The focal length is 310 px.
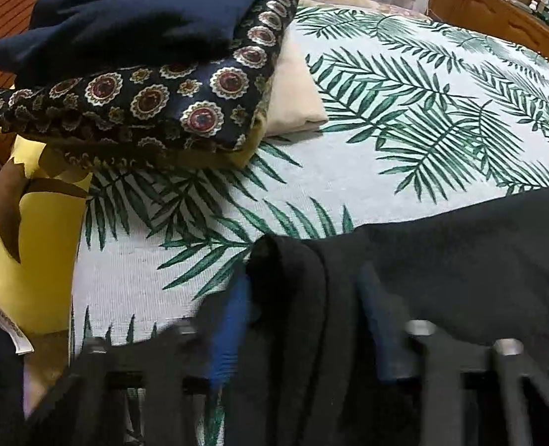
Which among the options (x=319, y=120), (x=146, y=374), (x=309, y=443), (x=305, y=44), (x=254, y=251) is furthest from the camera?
(x=305, y=44)

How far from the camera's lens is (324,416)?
0.089 meters

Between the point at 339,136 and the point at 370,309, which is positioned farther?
the point at 339,136

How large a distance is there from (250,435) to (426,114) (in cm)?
21.8

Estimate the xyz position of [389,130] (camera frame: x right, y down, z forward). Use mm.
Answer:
(72, -58, 177)

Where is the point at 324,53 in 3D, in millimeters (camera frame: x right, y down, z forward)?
(41, -145, 232)

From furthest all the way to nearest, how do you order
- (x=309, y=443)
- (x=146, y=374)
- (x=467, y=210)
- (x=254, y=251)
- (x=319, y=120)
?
(x=319, y=120) > (x=467, y=210) > (x=254, y=251) > (x=309, y=443) > (x=146, y=374)

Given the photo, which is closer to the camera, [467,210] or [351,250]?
[351,250]

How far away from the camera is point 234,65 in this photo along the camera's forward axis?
0.108m

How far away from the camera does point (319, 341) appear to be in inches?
3.89

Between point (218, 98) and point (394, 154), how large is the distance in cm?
10.9

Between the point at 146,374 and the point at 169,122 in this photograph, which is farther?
the point at 169,122

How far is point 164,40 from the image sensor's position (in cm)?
9.7

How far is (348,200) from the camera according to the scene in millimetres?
144

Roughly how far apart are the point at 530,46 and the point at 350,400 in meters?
1.729

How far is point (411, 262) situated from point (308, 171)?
0.067 m

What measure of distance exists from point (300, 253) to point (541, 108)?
1.073ft

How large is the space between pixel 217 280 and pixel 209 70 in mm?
83

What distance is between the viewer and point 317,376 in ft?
0.314

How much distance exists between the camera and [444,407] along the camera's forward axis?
48 millimetres

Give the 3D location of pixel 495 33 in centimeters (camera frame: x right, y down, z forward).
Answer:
(120.1, -102.2, 111.6)

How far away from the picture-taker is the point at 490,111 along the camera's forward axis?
8.02 inches

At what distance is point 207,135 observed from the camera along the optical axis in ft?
0.339
